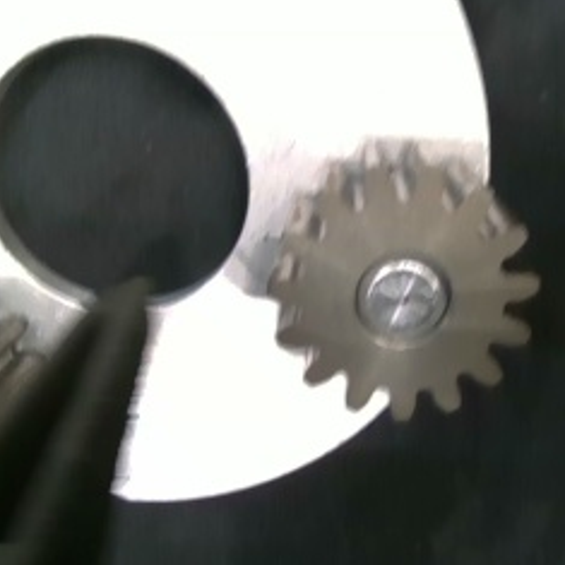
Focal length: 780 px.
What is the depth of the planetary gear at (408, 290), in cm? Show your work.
True size ~ 4.0 cm
Opposite edges: (294, 221), (500, 345)
Size in the image = sqrt((500 - 294)**2 + (345 - 221)**2) = 240 px
Depth = focal length * true size / size in the image = 780 * 4.0 / 240 = 13.0 cm
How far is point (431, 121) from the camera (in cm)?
14.0
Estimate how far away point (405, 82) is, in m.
0.138
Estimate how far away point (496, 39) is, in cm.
14.0
